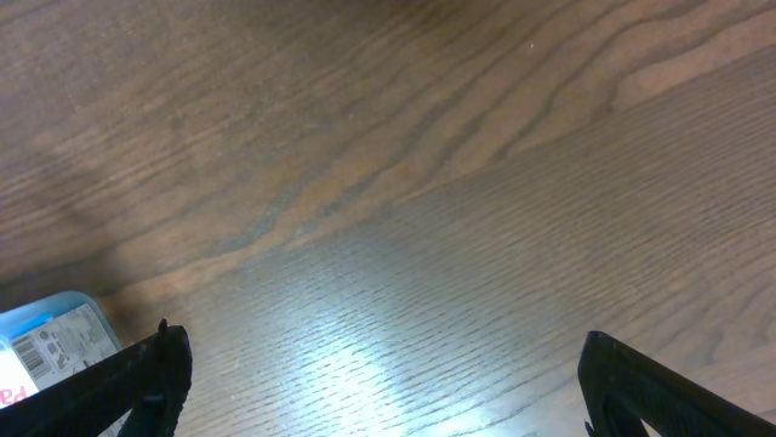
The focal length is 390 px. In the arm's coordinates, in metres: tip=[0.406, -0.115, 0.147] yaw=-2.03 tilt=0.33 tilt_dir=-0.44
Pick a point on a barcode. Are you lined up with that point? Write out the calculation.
Barcode: at (36, 364)
Where the gripper would land: (386, 247)
Gap right in the picture ≈ -0.185 m
Gap up in the picture ≈ -0.056 m
Picture right, in the arm's axes = (cos(yaw), sin(yaw)) = (cos(-2.03), sin(-2.03)) = (-0.443, -0.896)
Picture up, in the arm's axes = (-sin(yaw), cos(yaw)) = (0.896, -0.443)
Move = gap right · picture right + gap up · picture up = -0.185 · (-0.443, -0.896) + (-0.056) · (0.896, -0.443) = (0.032, 0.191) m
Target = tip + move = (0.406, -0.115) + (0.032, 0.191) = (0.438, 0.076) m
Length of the move = √(0.032² + 0.191²) = 0.194 m
Lined up (within 0.02 m)? 0.194 ≥ 0.02, so no
